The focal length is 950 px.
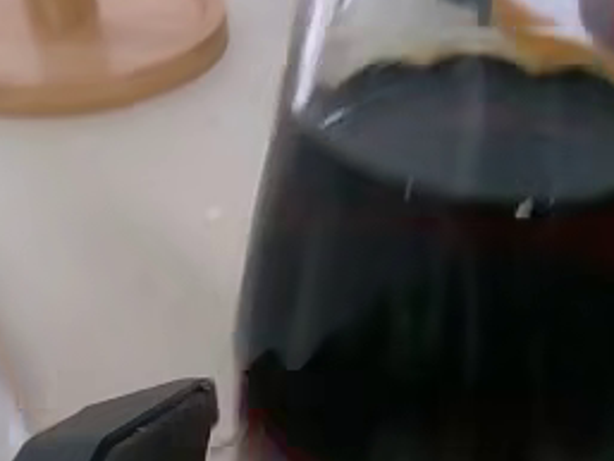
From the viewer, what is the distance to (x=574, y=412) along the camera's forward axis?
8.1 cm

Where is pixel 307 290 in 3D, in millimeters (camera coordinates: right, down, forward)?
(0, 6, 88)

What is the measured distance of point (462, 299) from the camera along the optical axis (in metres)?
0.080

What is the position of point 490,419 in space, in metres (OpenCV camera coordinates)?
(0.016, 0.017, 0.081)

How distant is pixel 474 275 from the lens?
0.079 metres

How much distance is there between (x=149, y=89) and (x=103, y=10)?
0.063m

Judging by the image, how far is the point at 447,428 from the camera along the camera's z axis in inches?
3.25

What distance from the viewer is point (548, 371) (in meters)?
0.080

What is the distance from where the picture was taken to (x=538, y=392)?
8.0 centimetres

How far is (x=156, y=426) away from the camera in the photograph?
3.54 inches

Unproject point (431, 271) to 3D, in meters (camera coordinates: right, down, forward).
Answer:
(0.011, 0.003, 0.080)

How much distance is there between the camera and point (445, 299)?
0.263 ft

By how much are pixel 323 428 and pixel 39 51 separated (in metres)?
0.332

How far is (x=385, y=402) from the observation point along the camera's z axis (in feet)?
0.276
